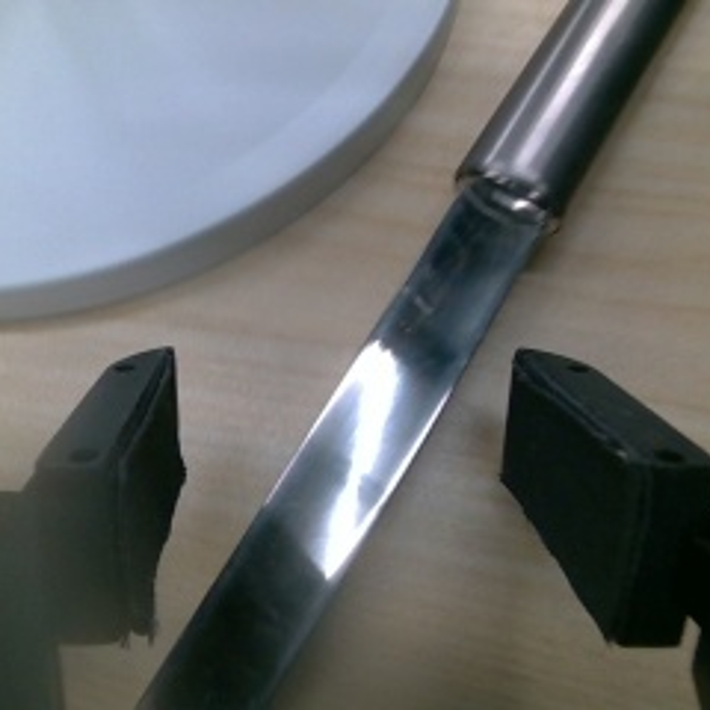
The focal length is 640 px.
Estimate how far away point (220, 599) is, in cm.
8.7
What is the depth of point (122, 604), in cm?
7.1
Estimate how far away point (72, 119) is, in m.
0.13
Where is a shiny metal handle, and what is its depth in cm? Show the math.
Location: (545, 131)
Opposite edges: (526, 64), (616, 116)
Size in pixels = sqrt((616 - 526)**2 + (116 - 64)**2) = 104 px
True size ~ 2.0 cm
Depth = focal length * true size / size in pixels = 640 * 2.0 / 104 = 12.3 cm
